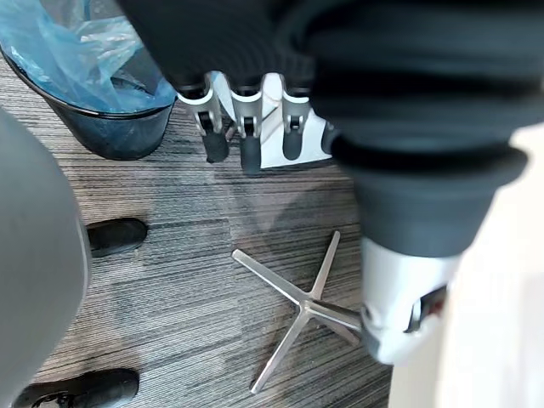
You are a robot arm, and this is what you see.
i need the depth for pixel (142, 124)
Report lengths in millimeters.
It's roughly 401 mm from the lens.
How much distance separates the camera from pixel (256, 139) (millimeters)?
160 mm or so.
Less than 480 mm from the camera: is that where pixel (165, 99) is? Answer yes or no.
Yes
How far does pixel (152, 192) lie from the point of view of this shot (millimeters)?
It's about 564 mm away.
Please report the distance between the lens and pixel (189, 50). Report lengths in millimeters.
67 mm.
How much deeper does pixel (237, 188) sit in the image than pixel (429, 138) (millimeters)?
607 mm farther.
